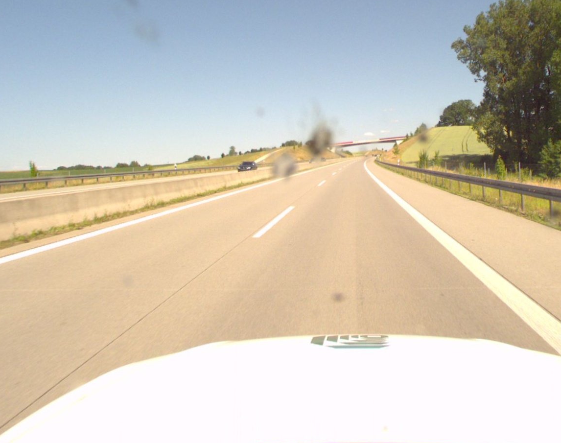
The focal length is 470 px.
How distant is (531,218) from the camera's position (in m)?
11.0

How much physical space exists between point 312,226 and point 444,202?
664cm

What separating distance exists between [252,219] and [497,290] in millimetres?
7928

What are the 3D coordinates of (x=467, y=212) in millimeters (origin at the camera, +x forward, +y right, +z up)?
(12662, 5194, 233)

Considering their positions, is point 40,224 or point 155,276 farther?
point 40,224

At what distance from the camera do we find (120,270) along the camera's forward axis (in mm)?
7183

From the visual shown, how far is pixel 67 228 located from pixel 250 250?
17.6 feet

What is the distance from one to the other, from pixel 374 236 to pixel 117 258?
4.57 meters

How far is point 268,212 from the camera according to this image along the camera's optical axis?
1401 centimetres

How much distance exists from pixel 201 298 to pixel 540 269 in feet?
14.2

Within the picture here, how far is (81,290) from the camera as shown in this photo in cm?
629

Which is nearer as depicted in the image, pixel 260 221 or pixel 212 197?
pixel 260 221

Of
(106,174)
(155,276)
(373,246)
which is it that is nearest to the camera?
(155,276)

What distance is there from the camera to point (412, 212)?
13085 millimetres

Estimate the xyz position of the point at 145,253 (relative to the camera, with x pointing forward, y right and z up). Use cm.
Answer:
(838, -216, -48)

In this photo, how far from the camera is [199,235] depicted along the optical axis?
10185 mm

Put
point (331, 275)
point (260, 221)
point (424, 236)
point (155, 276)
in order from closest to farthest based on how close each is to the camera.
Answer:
point (331, 275) < point (155, 276) < point (424, 236) < point (260, 221)

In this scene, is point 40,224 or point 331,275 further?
point 40,224

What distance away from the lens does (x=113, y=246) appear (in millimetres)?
9223

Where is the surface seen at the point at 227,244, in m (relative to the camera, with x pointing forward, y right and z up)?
(9.08, -0.91, -0.38)

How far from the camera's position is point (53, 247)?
9.31m

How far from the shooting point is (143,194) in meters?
16.0

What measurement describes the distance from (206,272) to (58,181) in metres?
29.8
